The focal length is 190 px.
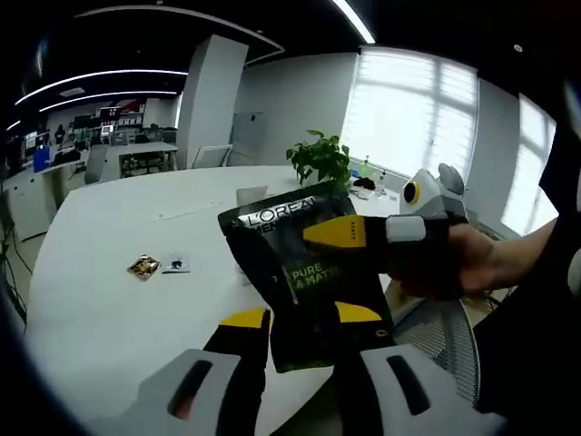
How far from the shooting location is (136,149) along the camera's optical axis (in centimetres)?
177.7

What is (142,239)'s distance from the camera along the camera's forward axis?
0.38m

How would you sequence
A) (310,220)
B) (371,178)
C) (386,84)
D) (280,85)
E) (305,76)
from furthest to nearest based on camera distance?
(280,85) → (305,76) → (386,84) → (371,178) → (310,220)

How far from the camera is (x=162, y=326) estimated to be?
210 mm

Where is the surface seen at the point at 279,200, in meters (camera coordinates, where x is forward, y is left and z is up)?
(0.168, 0.014, 0.015)

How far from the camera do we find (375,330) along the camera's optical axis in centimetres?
7.4

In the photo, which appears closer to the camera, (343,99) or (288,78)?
(343,99)

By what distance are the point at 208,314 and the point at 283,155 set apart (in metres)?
3.01

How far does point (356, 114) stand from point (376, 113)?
11.28 inches

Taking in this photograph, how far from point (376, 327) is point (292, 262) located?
0.09 meters

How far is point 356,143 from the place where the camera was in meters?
2.39

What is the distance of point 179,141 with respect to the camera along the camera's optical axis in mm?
2585

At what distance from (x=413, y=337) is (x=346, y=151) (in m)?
1.14

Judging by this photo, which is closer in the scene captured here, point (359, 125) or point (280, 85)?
point (359, 125)

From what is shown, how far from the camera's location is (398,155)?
2.09 metres

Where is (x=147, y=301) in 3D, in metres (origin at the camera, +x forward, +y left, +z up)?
(0.238, 0.258, -0.146)

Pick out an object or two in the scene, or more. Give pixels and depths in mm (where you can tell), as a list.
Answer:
- mesh chair (445, 350)
- potted plant (320, 155): 989 mm
- white table (100, 309)

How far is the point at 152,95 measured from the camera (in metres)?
3.92
